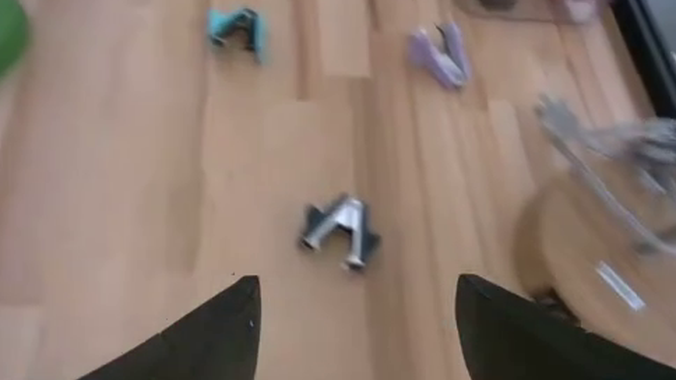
Give me the fingertip distance to the dark stapler remover at pixel 340,222. Answer in a sentence.
That's about 0.196 meters.
